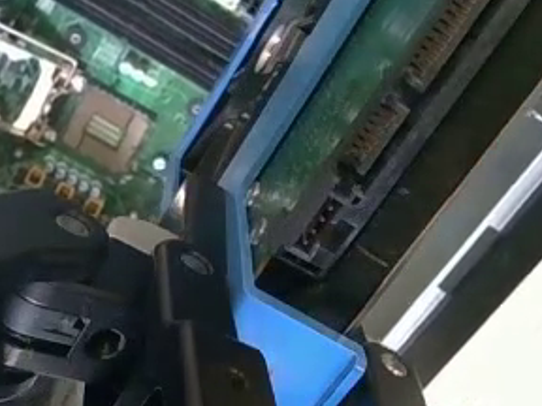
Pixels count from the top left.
Question: Tell me if the point at [356, 17] is beyond 2.6 inches from the camera.
[A] Yes
[B] No
Answer: A

Question: Length of the straight line joining the point at [356, 17] and the point at [326, 303]?
[A] 4.7 inches
[B] 2.2 inches
Answer: B

Question: depth from camera for the point at [219, 260]
[A] 4.9 inches
[B] 3.5 inches
[C] 2.5 inches
[D] 1.7 inches
Answer: A

Question: i need the depth for the point at [482, 104]
[A] 7.9 inches
[B] 3.6 inches
[C] 2.4 inches
[D] 5.3 inches
Answer: D

Question: How big is the depth gap between the point at [175, 57] and the point at [40, 200]?
[A] 7.9 inches
[B] 25.8 inches
[C] 17.4 inches
[D] 11.7 inches
Answer: D

Question: What's the z-distance of the point at [326, 303] from the camera?
[A] 3.7 inches
[B] 5.7 inches
Answer: B

Question: Estimate the distance between the camera and the point at [471, 46].
[A] 5.2 inches
[B] 2.6 inches
Answer: A

Question: Tell me the distance between the point at [482, 104] and the point at [471, 46]. Measure in inches.
Answer: 0.4 inches

